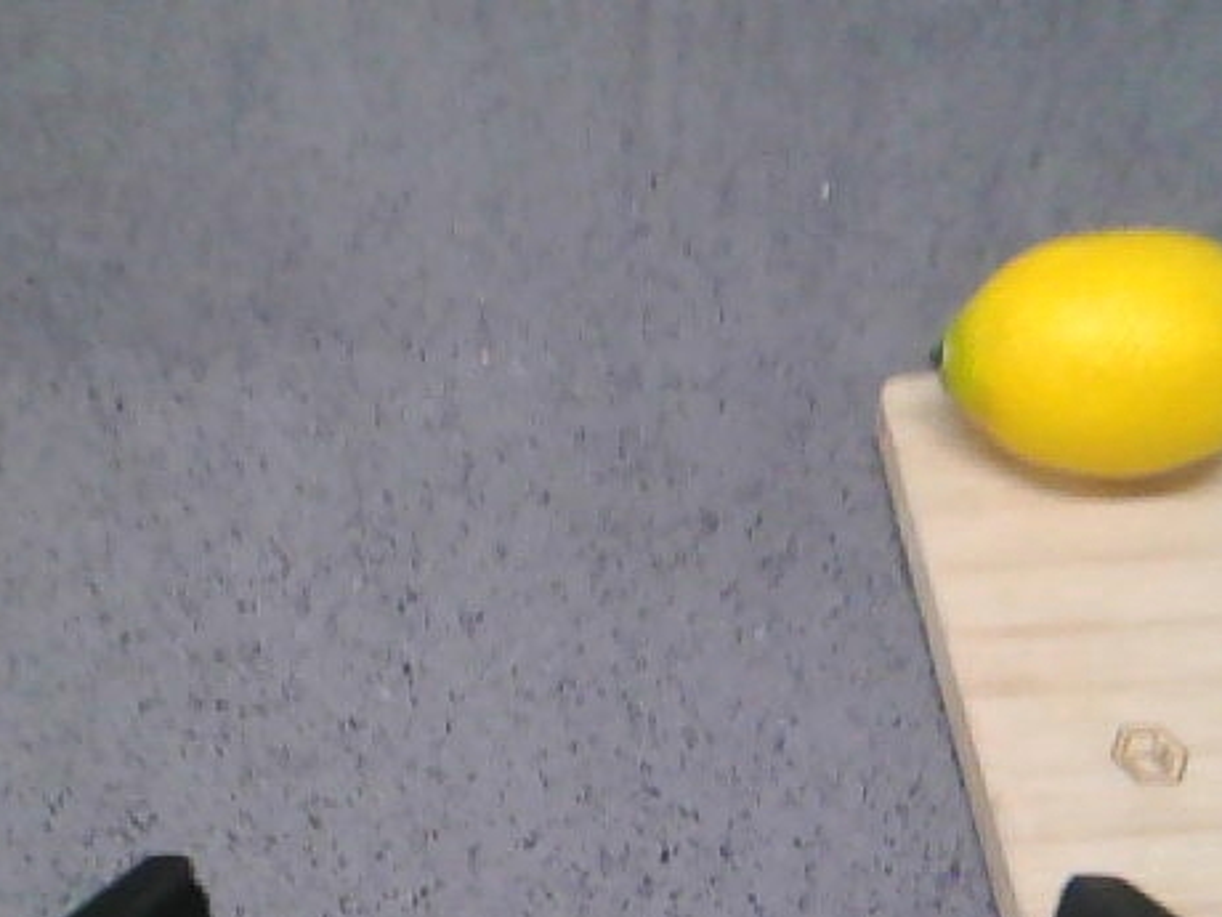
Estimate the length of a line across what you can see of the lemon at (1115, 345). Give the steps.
Actual size: about 6.4 cm
Edges: (1103, 231), (1130, 479)
Size in the image = sqrt((1130 - 1103)^2 + (479 - 231)^2) = 249 px
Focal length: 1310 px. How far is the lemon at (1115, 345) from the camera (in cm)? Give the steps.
Distance = focal length * actual size / size in the image = 1310 * 6.4 / 249 = 33.7 cm
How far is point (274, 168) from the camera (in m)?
0.50
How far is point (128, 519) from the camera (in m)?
0.39
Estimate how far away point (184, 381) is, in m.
0.42
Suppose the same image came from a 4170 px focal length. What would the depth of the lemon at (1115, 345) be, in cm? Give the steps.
Distance = focal length * actual size / size in the image = 4170 * 6.4 / 249 = 107.2 cm
